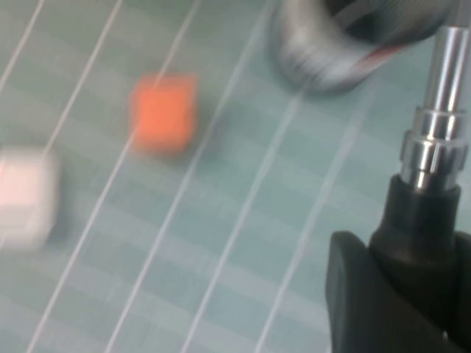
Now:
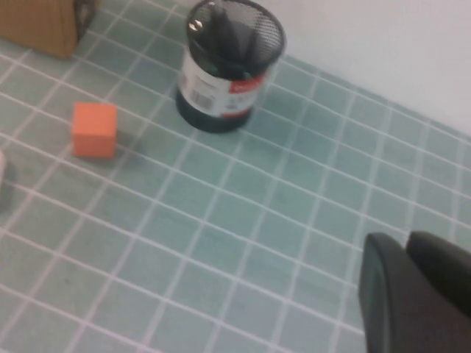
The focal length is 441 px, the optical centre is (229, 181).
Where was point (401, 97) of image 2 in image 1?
out of view
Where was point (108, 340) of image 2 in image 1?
out of view
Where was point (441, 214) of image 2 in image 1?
out of view
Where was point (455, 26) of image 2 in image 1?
out of view
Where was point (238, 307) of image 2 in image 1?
out of view
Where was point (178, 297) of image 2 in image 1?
out of view
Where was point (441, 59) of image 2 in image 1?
out of view
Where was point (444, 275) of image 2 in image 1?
on the gripper
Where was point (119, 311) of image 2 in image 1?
out of view
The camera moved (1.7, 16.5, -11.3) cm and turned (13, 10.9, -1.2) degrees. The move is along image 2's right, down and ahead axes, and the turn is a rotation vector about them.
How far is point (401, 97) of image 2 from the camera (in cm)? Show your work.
Match in image 1: out of view, so can't triangulate
Depth by eye ≈ 57.2 cm
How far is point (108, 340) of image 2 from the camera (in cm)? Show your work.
Match in image 1: out of view, so can't triangulate
Depth by eye ≈ 34.0 cm
